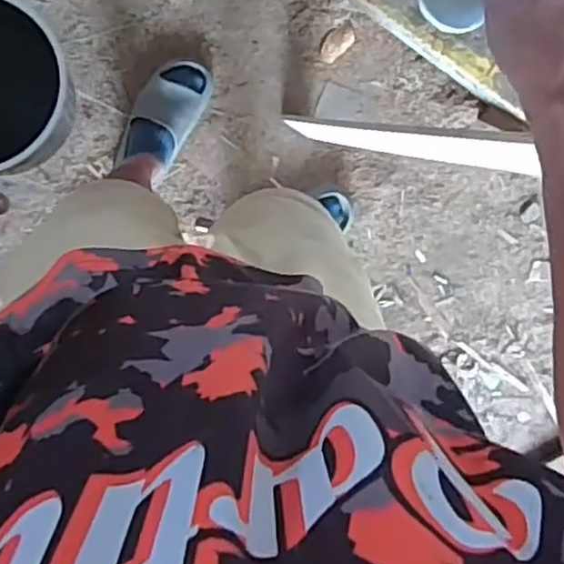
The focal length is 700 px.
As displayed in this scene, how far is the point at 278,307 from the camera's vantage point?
47.8 centimetres

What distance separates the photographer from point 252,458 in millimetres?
333

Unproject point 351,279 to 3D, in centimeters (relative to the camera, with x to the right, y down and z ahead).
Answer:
(7.7, -0.8, 79.5)

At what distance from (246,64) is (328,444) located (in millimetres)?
1204

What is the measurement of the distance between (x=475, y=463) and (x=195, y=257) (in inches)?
12.49

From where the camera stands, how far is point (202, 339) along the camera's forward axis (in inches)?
17.45

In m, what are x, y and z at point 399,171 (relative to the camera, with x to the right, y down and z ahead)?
(0.259, -0.247, 1.531)

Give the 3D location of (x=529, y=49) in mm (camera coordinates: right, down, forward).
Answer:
(147, -137, 398)

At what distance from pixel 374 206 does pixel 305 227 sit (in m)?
0.773

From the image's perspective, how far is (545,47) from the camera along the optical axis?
15.46 inches

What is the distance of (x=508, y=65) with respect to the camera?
0.412 meters

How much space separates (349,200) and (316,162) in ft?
0.361

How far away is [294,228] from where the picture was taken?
2.627ft

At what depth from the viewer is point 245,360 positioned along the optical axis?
0.396 meters

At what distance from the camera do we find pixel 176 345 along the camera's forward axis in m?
0.436

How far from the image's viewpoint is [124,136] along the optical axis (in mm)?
1434
